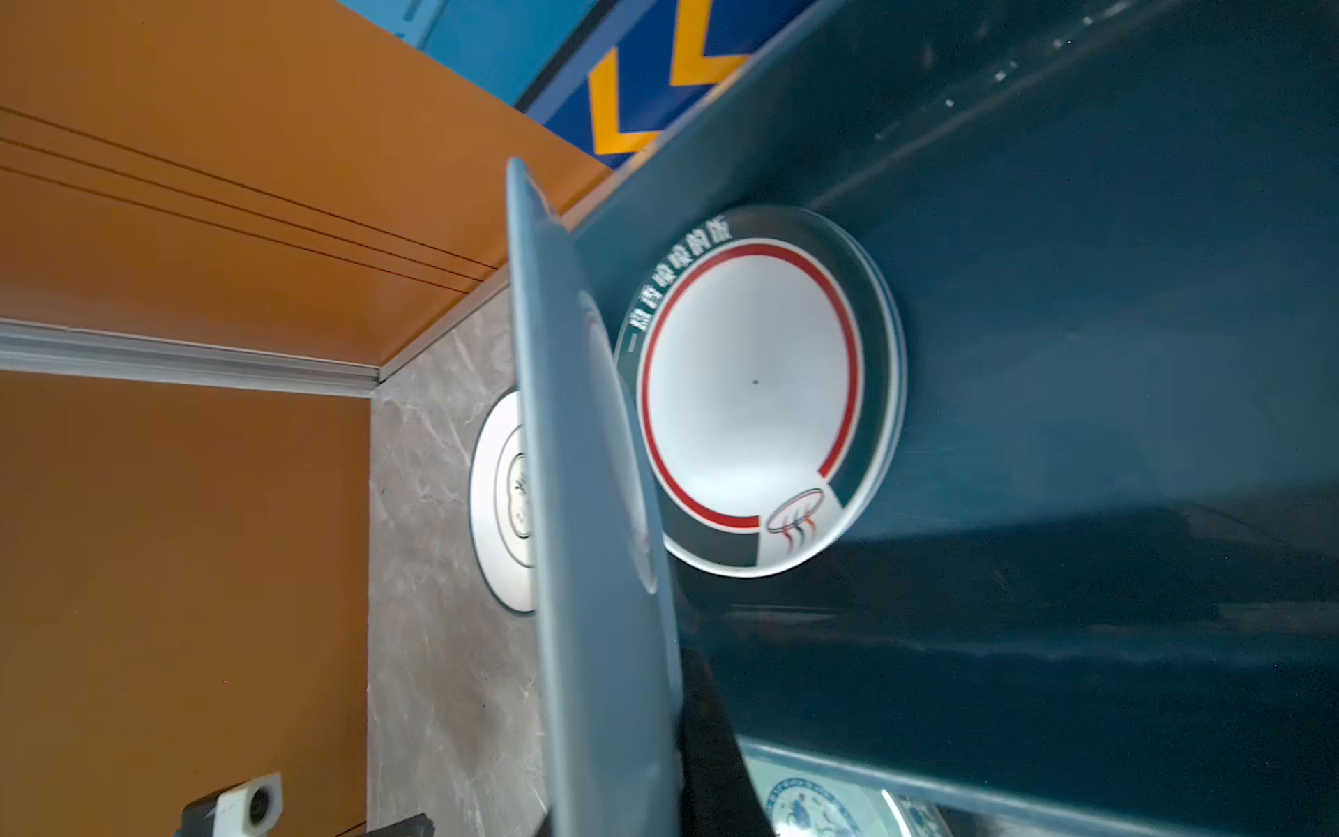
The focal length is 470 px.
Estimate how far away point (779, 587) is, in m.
0.245
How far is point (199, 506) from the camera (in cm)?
62.5
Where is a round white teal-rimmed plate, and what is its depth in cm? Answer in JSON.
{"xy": [760, 353], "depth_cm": 23.7}
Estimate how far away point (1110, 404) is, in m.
0.165
